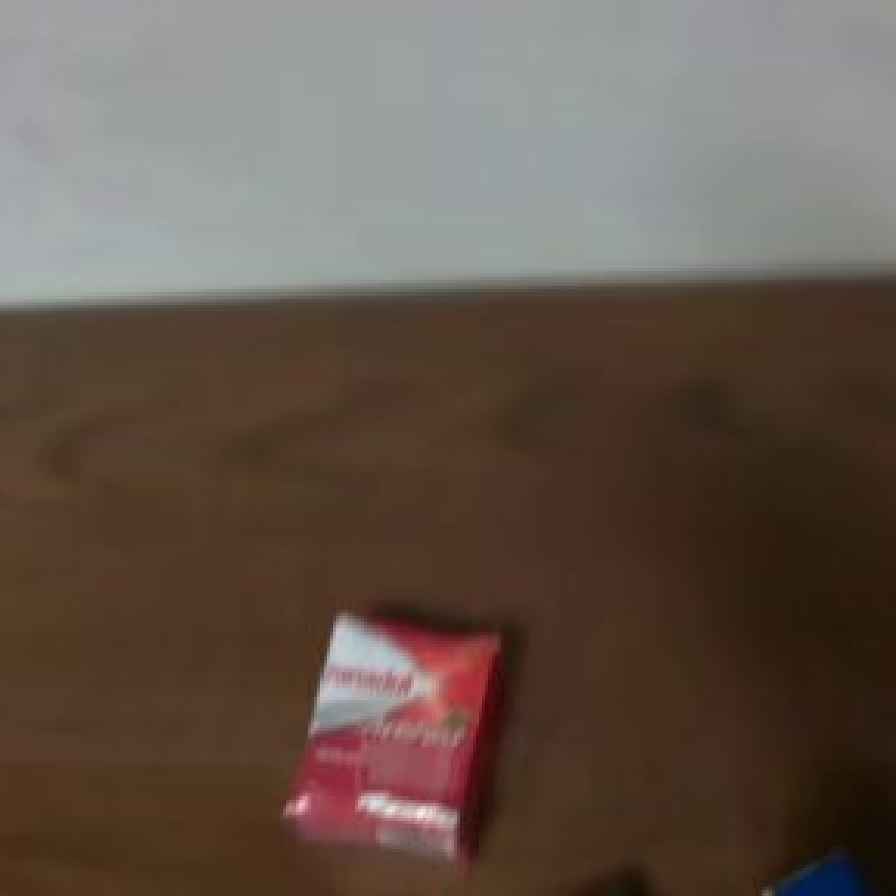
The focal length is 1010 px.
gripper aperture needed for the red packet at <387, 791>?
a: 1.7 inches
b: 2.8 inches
b
